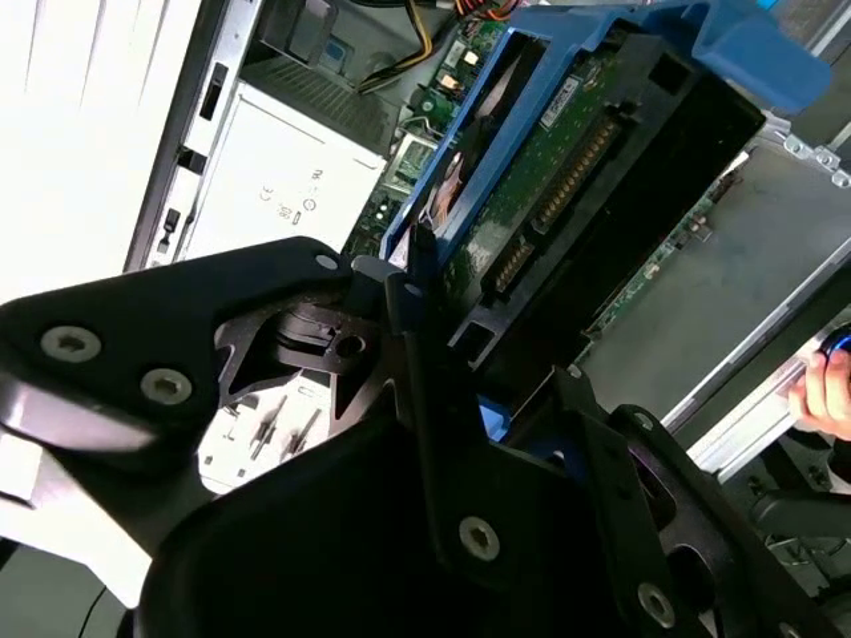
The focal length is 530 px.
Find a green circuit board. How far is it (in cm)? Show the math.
Pixel: (577, 105)
Endpoints: (446, 300), (611, 53)
Size in pixels = √((611 − 446)² + (300 − 53)²) = 297 px
Physical size ≈ 6.8 cm
Distance from the camera = focal length × physical size ÷ size in pixels = 530 × 6.8 ÷ 297 = 12.1 cm
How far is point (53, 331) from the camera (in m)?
0.067
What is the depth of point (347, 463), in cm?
7.5
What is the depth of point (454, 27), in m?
0.357
